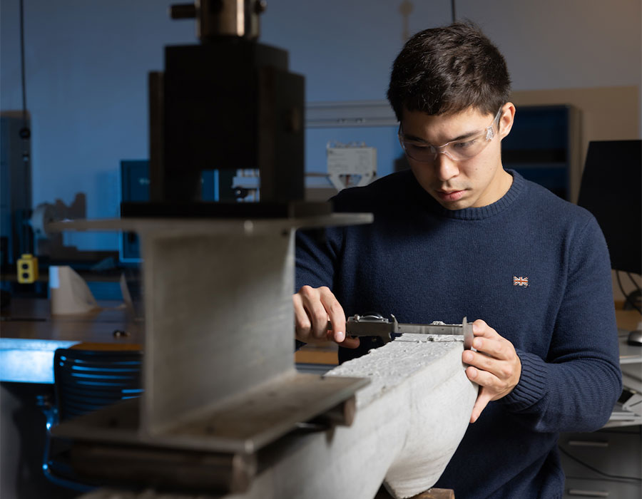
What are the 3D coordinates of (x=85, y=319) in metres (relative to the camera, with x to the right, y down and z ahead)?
(-1.14, 0.34, 3.55)

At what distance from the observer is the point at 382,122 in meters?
4.14

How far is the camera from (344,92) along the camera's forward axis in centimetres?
443

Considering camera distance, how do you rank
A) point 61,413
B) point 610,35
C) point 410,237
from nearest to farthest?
point 410,237 < point 61,413 < point 610,35

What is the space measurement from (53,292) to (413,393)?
3.15m

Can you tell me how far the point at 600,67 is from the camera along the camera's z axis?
3.97 meters

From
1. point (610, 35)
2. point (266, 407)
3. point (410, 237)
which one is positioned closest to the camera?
point (266, 407)

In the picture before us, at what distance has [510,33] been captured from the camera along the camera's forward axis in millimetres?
4109

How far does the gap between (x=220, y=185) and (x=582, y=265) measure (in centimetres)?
197

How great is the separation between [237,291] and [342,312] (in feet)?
2.08

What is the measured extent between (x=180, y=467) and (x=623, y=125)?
390 cm

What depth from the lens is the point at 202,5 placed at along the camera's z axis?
1.94 feet

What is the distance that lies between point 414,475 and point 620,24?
3643 millimetres

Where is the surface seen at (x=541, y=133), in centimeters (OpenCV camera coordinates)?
(120, -63, 400)

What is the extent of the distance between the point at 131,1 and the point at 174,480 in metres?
4.76

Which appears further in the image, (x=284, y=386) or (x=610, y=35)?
(x=610, y=35)

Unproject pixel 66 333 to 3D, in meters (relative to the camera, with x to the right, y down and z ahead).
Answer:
(-1.10, 0.36, 3.17)

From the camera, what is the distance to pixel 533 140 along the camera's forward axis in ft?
13.1

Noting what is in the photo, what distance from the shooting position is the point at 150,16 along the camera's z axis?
4766 millimetres

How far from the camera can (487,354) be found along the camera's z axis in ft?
3.65

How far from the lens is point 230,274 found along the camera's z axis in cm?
60

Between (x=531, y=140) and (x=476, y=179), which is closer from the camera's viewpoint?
(x=476, y=179)

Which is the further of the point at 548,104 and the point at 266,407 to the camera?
the point at 548,104
